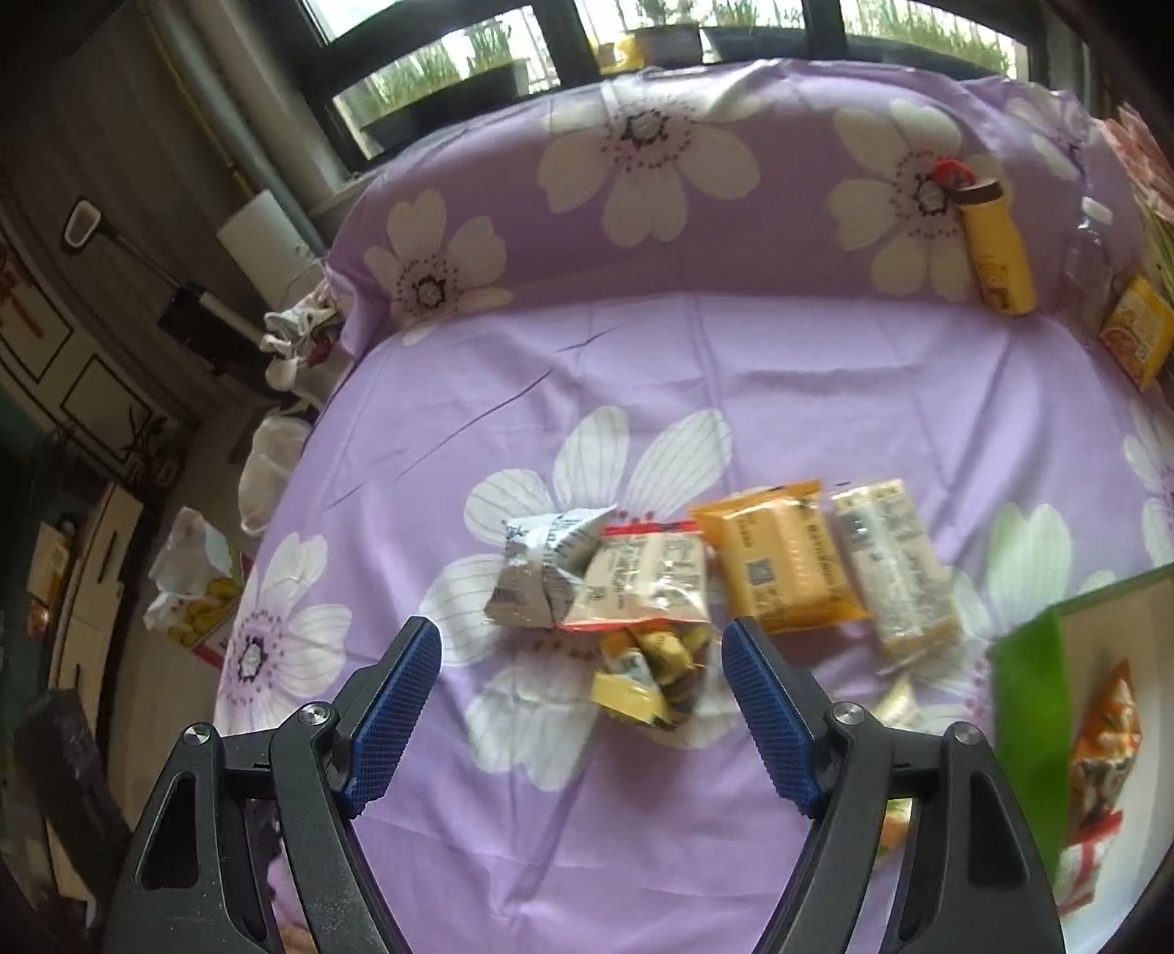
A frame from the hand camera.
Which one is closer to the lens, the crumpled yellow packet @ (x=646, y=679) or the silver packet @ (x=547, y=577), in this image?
crumpled yellow packet
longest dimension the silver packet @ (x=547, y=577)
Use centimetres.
7.8
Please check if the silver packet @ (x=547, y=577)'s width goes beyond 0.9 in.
Yes.
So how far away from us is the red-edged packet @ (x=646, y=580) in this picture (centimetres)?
23.0
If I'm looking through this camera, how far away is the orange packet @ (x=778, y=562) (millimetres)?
222
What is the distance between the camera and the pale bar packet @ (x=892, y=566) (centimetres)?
21.0
